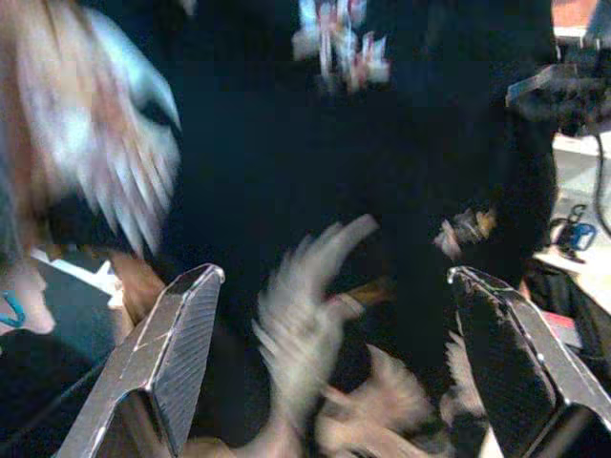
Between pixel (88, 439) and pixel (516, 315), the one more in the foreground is pixel (88, 439).
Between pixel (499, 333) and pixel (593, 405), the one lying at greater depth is pixel (499, 333).
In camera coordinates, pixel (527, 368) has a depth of 0.08 metres.
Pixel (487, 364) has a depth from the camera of 0.08 metres.
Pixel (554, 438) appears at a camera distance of 0.07 metres.
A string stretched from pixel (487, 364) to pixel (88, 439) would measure 0.08 metres.
